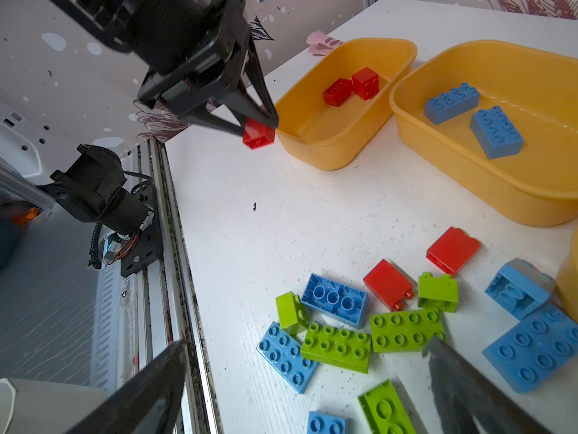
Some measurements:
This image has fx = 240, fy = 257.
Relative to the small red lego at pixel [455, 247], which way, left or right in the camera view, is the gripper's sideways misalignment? Left
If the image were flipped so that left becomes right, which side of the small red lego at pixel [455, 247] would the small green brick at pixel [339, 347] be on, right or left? Right
